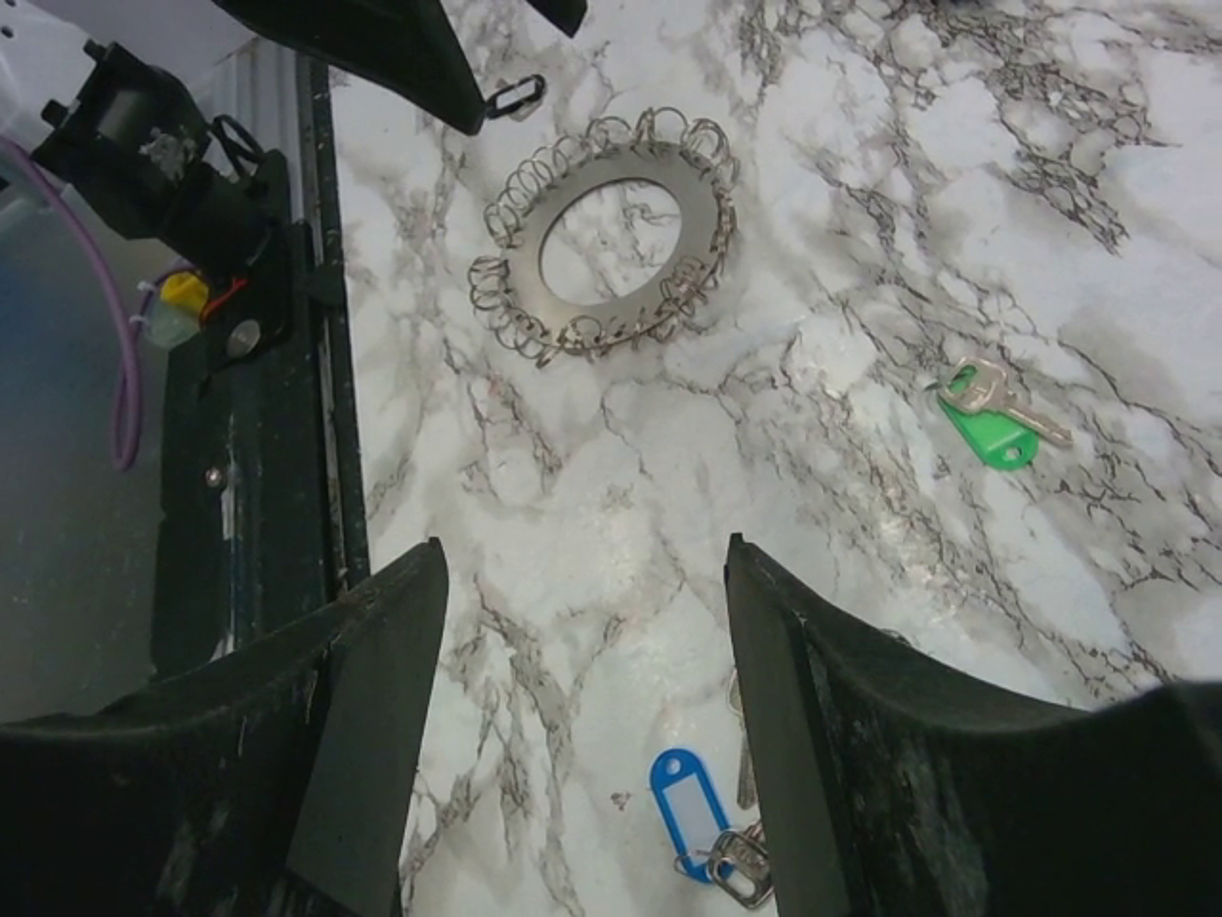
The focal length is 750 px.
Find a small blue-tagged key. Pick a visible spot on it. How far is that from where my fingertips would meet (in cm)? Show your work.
Where the fingertips would meet: pixel (585, 562), depth ≈ 14.9 cm
Small blue-tagged key: pixel (680, 784), depth ≈ 28.9 cm
Forward = object depth − fingertip depth = 28.9 − 14.9 = 14.0 cm
Right of the fingertips ≈ 3.1 cm
Down from the fingertips ≈ 10.5 cm
Distance = √(forward² + right² + down²) = √(14.0² + 3.1² + 10.5²) = 17.8 cm
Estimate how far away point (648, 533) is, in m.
0.340
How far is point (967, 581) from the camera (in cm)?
28.0
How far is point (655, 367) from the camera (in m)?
0.374
